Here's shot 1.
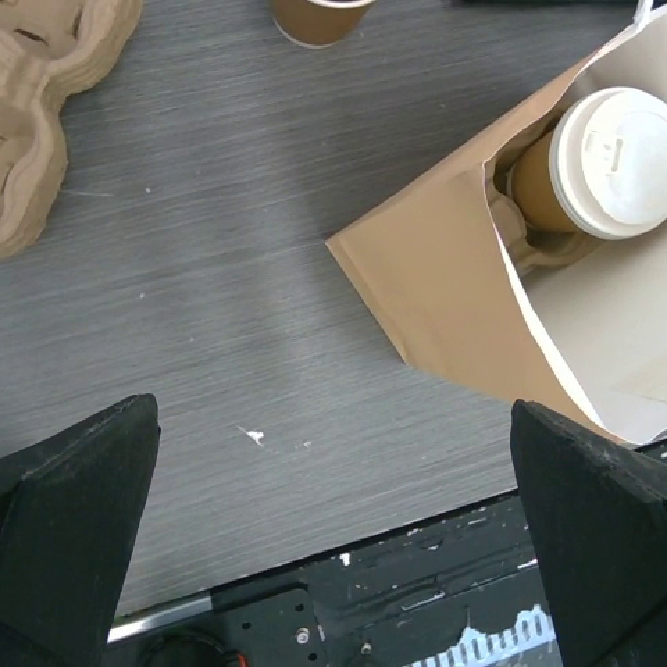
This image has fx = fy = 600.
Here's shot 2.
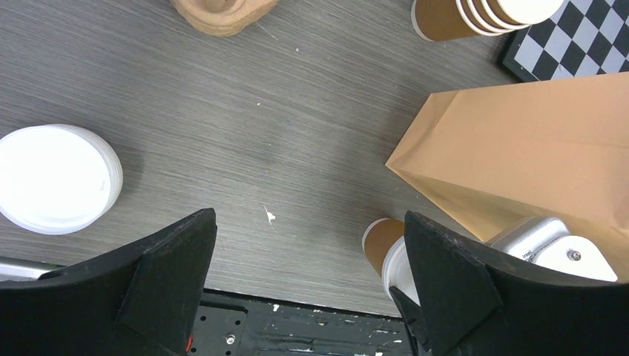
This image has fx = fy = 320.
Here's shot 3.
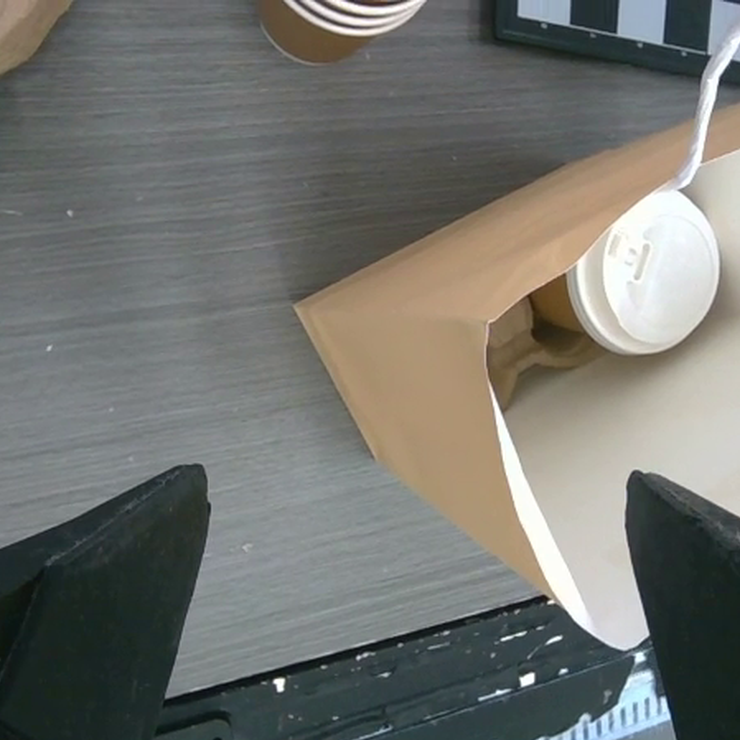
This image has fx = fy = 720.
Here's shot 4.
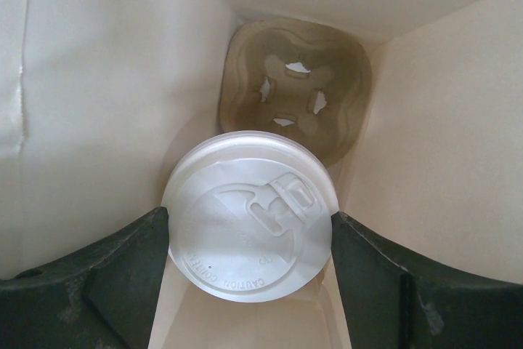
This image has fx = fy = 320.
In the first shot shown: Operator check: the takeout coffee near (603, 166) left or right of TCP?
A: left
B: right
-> B
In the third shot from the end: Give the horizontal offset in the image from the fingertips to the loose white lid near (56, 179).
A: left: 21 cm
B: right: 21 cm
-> A
